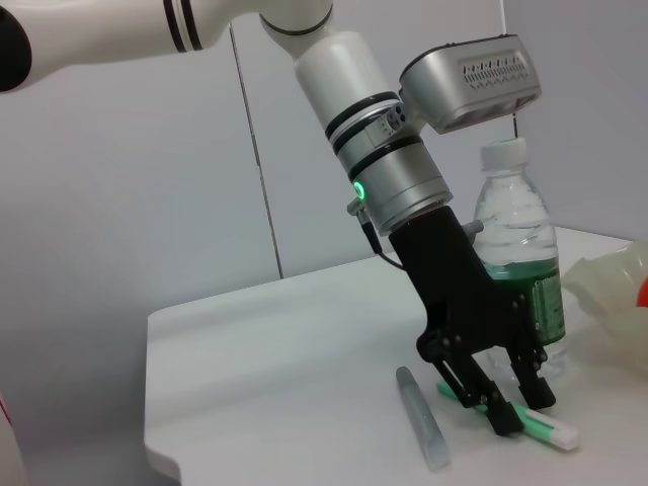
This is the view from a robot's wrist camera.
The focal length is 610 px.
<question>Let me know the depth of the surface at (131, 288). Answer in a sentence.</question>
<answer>It's about 852 millimetres away.</answer>
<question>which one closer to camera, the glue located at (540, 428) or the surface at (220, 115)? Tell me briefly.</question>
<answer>The glue located at (540, 428), I think.</answer>
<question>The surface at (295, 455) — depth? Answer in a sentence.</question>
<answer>I'd estimate 419 millimetres.</answer>
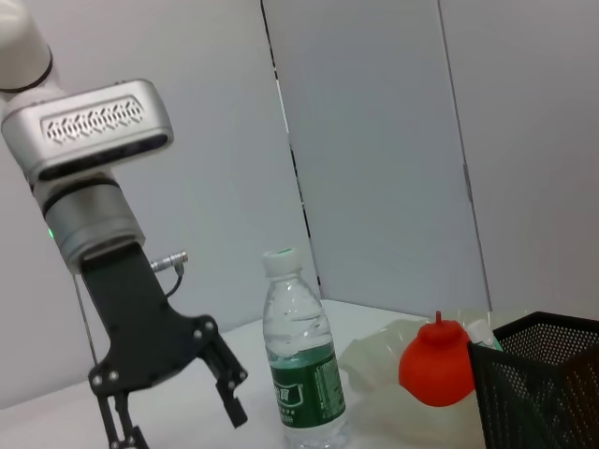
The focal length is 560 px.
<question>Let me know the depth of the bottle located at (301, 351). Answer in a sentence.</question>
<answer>It's about 486 millimetres away.</answer>
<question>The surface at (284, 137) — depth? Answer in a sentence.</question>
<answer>I'd estimate 1017 millimetres.</answer>
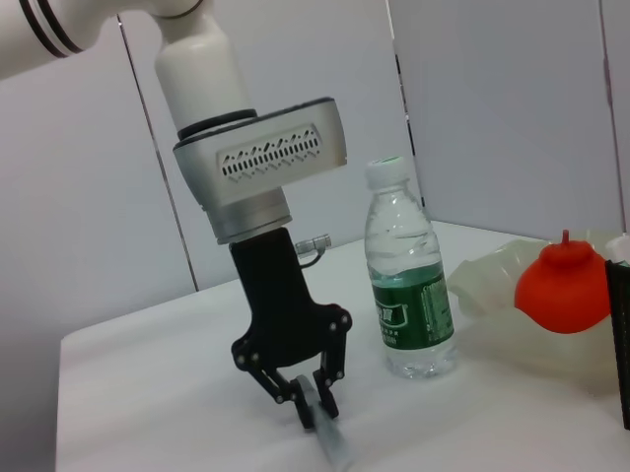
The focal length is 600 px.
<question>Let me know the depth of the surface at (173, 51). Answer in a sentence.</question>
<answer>It's about 389 millimetres away.</answer>
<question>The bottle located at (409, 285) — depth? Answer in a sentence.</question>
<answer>I'd estimate 468 millimetres.</answer>
